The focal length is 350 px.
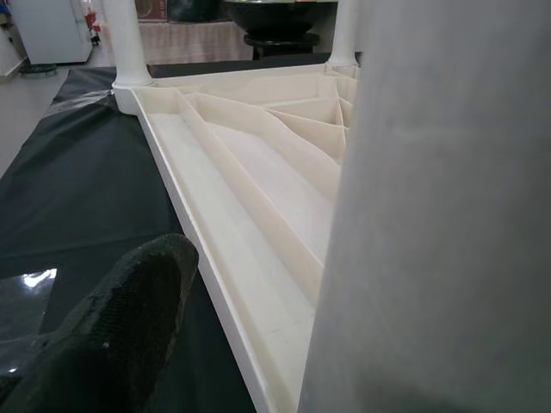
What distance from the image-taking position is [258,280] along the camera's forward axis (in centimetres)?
20.9

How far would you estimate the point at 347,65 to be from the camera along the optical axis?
56.3cm

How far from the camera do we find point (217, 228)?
0.834ft

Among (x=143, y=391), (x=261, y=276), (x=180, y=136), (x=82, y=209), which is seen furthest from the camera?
(x=180, y=136)

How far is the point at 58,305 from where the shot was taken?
0.21 m

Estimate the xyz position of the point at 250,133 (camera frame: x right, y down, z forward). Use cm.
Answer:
(-2.8, -8.5, 39.8)

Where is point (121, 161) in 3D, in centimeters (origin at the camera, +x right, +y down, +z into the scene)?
(-16.0, -4.9, 36.2)

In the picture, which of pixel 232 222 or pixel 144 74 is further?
pixel 144 74

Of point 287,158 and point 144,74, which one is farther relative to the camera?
point 144,74

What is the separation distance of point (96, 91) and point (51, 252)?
1.252 feet

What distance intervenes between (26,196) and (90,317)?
31.1cm

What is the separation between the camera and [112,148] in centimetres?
38.8

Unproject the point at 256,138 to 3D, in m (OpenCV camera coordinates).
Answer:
(-0.022, -0.076, 0.385)

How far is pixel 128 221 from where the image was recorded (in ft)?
0.91

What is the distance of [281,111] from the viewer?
0.40m

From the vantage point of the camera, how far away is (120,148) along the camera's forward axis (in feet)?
1.27

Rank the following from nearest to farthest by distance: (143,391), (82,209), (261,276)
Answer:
1. (143,391)
2. (261,276)
3. (82,209)

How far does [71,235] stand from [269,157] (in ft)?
0.60

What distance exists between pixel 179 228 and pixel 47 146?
0.23 m

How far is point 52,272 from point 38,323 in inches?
1.67

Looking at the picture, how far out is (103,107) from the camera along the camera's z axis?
18.97 inches

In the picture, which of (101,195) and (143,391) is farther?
(101,195)

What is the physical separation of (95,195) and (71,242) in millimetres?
62
